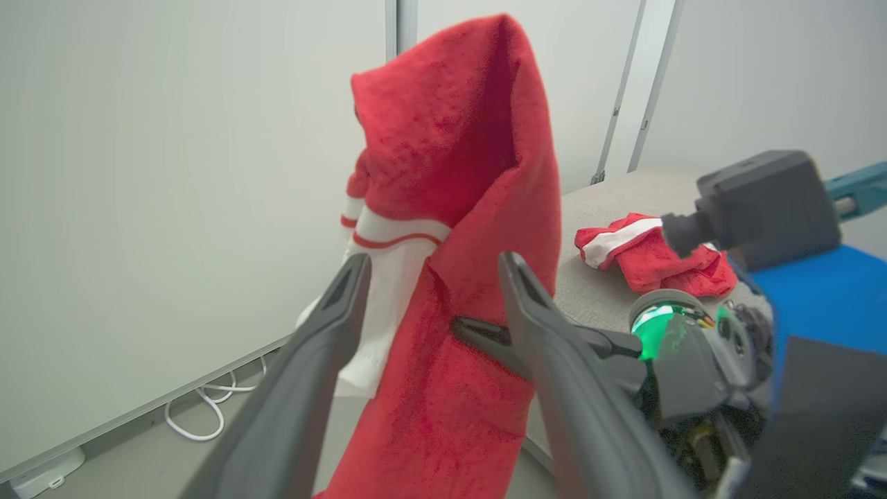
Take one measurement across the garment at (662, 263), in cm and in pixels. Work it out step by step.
Actual size ≈ 18.1 cm
Edge pixels: (596, 228), (724, 296)
Size in pixels = √((724 − 596)² + (296 − 228)²) = 145 px
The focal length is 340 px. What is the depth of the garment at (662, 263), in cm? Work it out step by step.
Distance from the camera = focal length × actual size ÷ size in pixels = 340 × 18.1 ÷ 145 = 42.4 cm
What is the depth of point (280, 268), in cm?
67.5
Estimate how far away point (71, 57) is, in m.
0.379
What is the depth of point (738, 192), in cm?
9.9
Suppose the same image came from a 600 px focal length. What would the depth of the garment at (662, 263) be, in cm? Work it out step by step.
Distance from the camera = focal length × actual size ÷ size in pixels = 600 × 18.1 ÷ 145 = 74.9 cm
